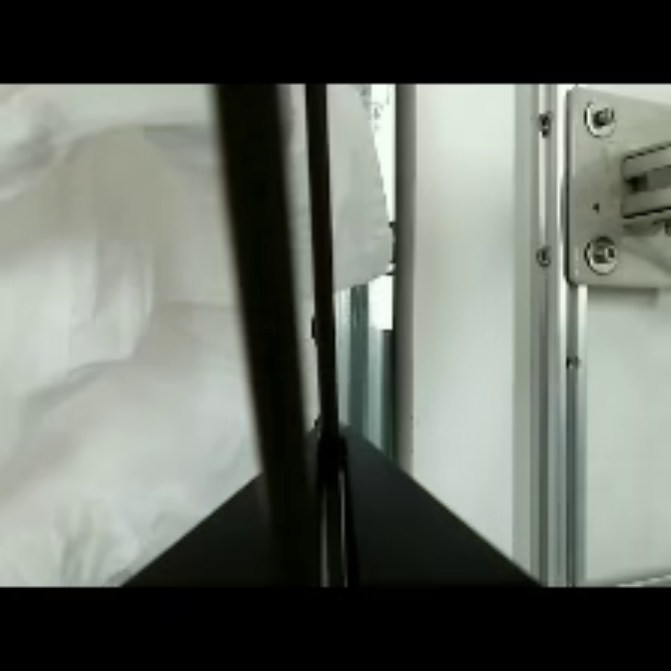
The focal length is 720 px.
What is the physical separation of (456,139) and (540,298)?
0.09 meters

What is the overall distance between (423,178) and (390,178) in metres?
0.02

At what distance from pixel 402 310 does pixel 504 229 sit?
2.82 inches

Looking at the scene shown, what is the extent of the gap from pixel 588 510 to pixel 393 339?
0.484 feet

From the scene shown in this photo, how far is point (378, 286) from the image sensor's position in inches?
13.01

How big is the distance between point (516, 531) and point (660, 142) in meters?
0.21

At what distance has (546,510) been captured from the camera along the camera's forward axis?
369 mm

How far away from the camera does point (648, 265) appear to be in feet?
1.17

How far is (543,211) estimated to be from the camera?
1.171 feet

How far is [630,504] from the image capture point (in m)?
0.39

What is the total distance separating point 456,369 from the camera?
350 mm

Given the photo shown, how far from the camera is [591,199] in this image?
0.34 metres

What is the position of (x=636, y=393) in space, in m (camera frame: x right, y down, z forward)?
(0.177, 0.026, 0.392)

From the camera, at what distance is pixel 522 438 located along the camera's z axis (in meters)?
0.36

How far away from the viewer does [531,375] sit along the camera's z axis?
1.203ft

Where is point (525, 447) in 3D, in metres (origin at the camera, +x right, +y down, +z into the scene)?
(0.108, 0.051, 0.365)

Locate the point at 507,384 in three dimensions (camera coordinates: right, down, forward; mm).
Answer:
(98, 19, 362)

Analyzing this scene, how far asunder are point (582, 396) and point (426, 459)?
0.09 meters
